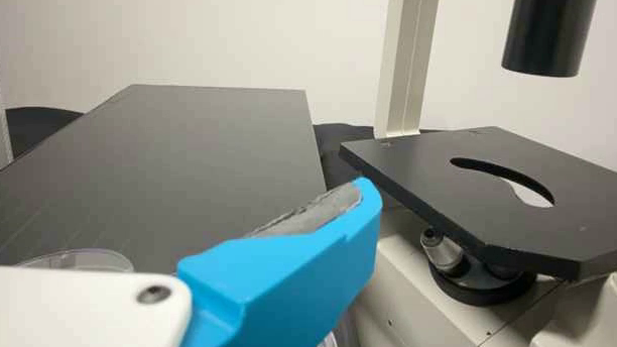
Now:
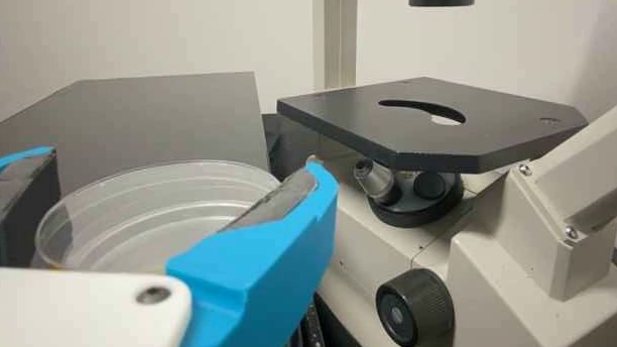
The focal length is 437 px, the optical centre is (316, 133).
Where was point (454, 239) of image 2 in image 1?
[534, 340]
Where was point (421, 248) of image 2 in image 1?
[489, 335]
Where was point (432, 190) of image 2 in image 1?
[504, 268]
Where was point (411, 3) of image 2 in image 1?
[505, 66]
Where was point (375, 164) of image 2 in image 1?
[447, 238]
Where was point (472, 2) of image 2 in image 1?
[576, 72]
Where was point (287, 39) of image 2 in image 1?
[338, 53]
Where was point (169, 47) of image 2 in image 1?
[220, 50]
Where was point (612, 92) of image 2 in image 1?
out of view
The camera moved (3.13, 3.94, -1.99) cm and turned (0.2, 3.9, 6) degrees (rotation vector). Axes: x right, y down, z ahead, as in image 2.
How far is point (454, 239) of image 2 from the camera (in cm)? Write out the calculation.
Match in image 1: (534, 340)
Lens distortion: small
Without the rotation = (534, 340) rotated by (-0.2, -3.9, -6) degrees = (518, 313)
Parallax in y = 313 - 239 = 74 px
Pixels from centre = 313 - 133 = 180 px
Depth = (focal length × move down - pixels from centre × move ahead) / parallax = (437 × 3.94 - 180 × (-1.99)) / 74 = (1721.78 - (-358.2)) / 74 = 2079.98 / 74 = 28.1 cm
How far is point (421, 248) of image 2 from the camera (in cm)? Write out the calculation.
Match in image 1: (489, 335)
Lens distortion: small
Without the rotation = (489, 335) rotated by (-0.2, -3.9, -6) degrees = (475, 314)
Parallax in y = 314 - 248 = 66 px
Pixels from centre = 314 - 133 = 181 px
Depth = (focal length × move down - pixels from centre × move ahead) / parallax = (437 × 3.94 - 181 × (-1.99)) / 66 = (1721.78 - (-360.19)) / 66 = 2081.97 / 66 = 31.5 cm
